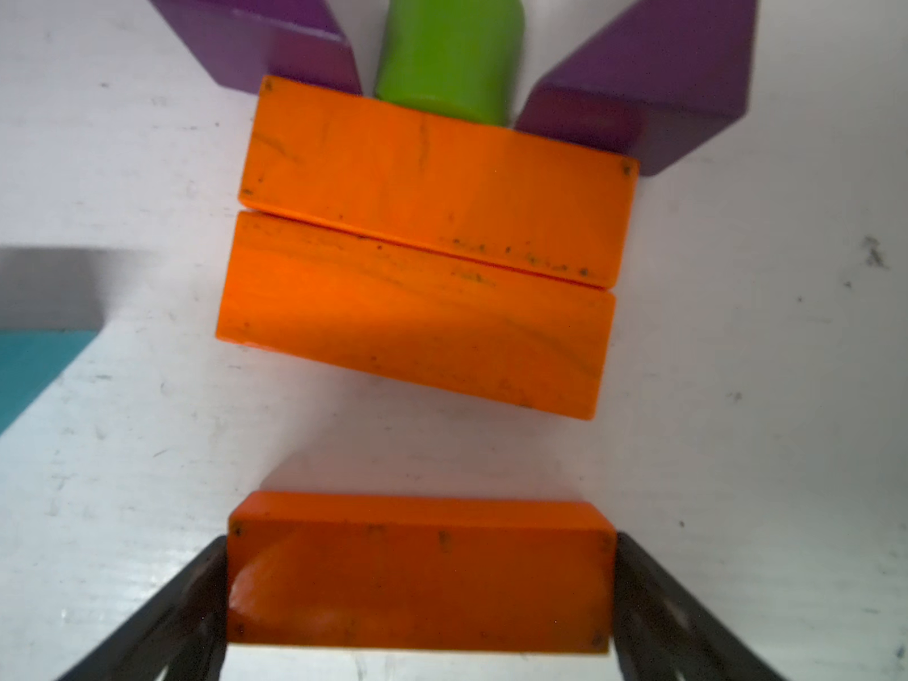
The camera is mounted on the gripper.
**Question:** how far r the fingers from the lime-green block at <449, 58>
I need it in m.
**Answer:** About 0.110 meters from the lime-green block at <449, 58>.

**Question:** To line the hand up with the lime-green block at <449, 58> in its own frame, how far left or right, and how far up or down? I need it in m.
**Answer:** The gripper should go 0.005 meters right and 0.102 meters up.

